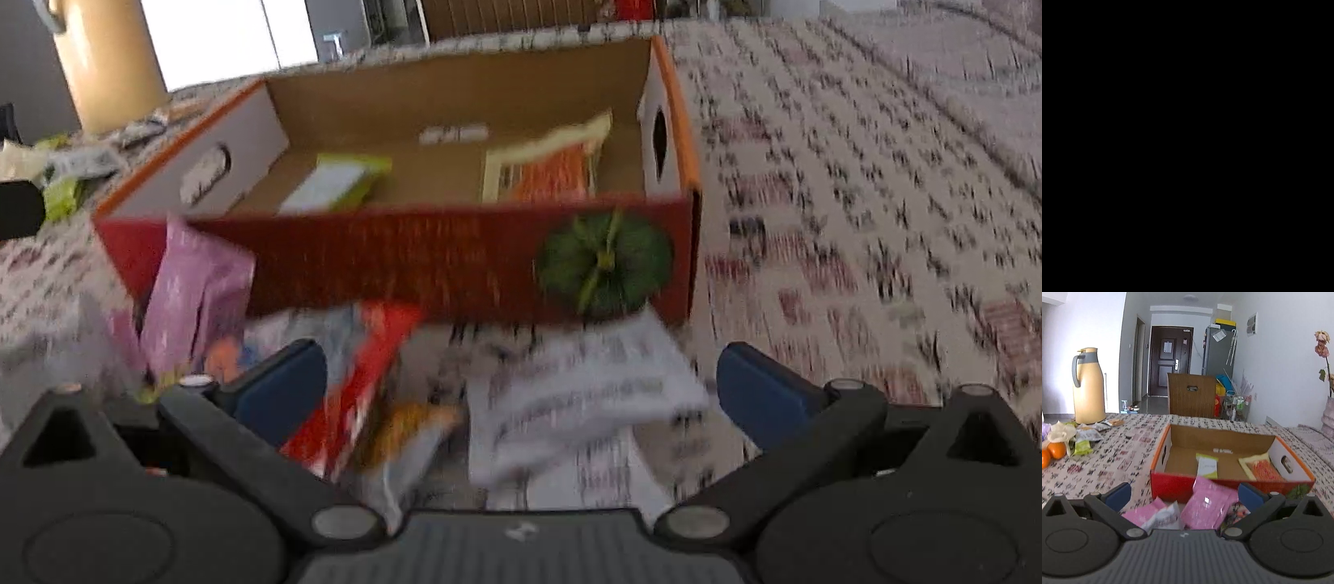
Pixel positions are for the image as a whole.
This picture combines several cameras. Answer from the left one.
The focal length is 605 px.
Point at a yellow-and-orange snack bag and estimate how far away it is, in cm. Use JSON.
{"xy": [547, 163], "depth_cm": 38.2}
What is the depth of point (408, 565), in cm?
4.9
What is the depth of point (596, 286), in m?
0.251
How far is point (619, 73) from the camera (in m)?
0.426
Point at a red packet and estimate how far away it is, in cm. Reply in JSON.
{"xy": [360, 382], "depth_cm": 20.0}
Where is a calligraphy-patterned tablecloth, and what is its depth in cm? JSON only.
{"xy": [886, 269], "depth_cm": 26.8}
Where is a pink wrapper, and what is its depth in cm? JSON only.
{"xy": [195, 293], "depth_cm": 24.2}
